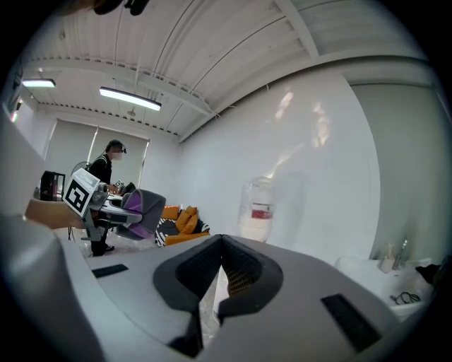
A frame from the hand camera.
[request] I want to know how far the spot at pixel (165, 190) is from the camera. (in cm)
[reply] Approximately 299.1 cm.
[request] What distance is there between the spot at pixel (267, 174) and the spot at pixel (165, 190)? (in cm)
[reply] Approximately 298.2 cm.
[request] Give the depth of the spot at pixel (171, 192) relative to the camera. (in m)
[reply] Approximately 3.094 m.
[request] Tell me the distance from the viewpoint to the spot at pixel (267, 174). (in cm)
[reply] Approximately 105.1 cm.
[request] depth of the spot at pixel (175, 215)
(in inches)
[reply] Approximately 94.6 in.
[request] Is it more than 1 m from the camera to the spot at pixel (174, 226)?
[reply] Yep.
